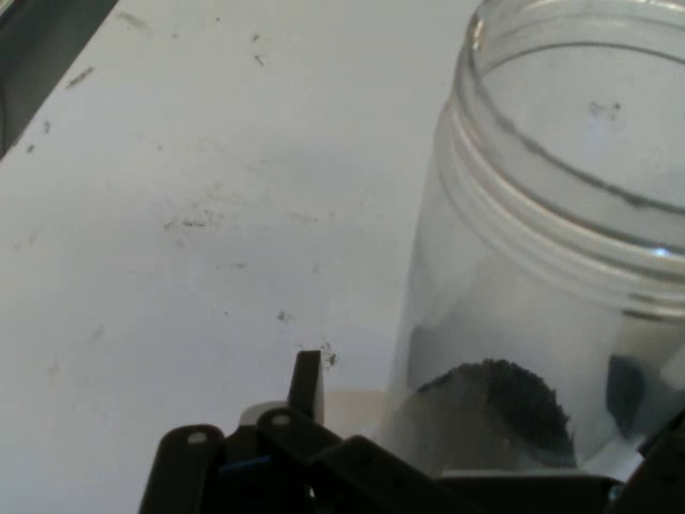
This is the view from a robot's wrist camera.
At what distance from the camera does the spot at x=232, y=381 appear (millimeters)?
The estimated depth of the spot at x=232, y=381 from the camera is 260mm.
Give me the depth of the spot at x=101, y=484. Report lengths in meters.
From where the picture was taken, the spot at x=101, y=484 is about 0.237m away.
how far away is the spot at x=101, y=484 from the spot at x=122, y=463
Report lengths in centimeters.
The spot at x=101, y=484 lies at a distance from the spot at x=122, y=463 of about 1.0cm.
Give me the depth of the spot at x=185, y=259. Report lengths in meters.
From the lens, the spot at x=185, y=259 is about 0.294m away.
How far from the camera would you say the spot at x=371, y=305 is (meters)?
Measured from the camera, the spot at x=371, y=305 is 0.282m away.
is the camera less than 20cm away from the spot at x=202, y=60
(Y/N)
N.
